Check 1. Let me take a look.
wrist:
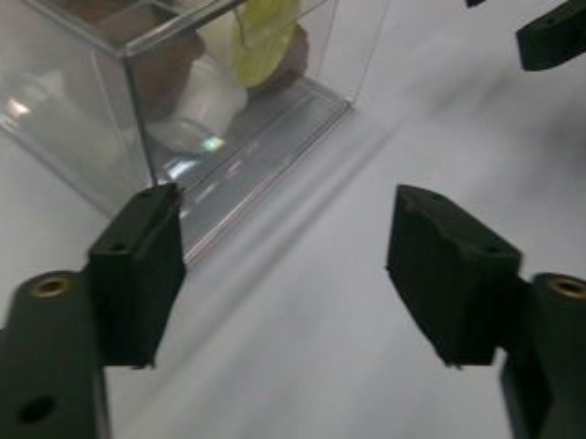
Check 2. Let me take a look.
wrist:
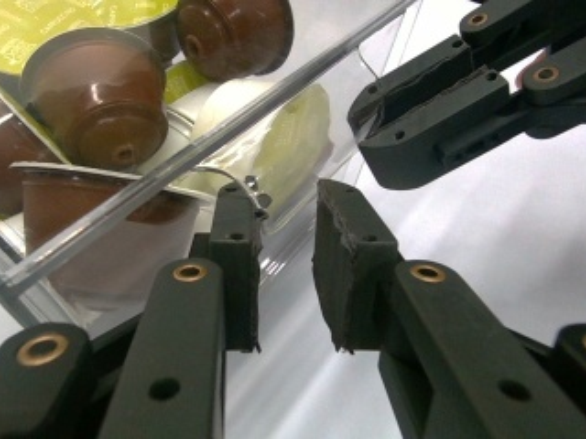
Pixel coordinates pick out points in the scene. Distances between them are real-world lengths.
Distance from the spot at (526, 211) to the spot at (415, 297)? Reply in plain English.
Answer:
The real-world distance between the spot at (415, 297) and the spot at (526, 211) is approximately 211mm.
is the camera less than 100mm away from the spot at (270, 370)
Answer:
No
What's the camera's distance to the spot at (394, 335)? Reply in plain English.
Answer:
From the look of it, the spot at (394, 335) is 69mm from the camera.
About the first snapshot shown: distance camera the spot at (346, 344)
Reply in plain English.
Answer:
The camera sees the spot at (346, 344) at a depth of 170mm.
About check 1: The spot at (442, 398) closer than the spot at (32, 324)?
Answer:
No
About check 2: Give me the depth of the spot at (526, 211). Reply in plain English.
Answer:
The spot at (526, 211) lies at roughly 239mm from the camera.
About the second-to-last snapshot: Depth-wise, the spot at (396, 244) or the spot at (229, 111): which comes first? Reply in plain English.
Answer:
Of the spot at (396, 244) and the spot at (229, 111), the shallower in depth is the spot at (396, 244).
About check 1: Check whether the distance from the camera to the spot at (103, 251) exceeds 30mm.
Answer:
Yes
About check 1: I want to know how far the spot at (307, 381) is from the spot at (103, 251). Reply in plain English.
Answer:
In the real scene, the spot at (307, 381) and the spot at (103, 251) are separated by 115mm, point to point.
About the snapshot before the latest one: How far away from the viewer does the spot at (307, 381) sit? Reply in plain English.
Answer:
From the look of it, the spot at (307, 381) is 160mm from the camera.
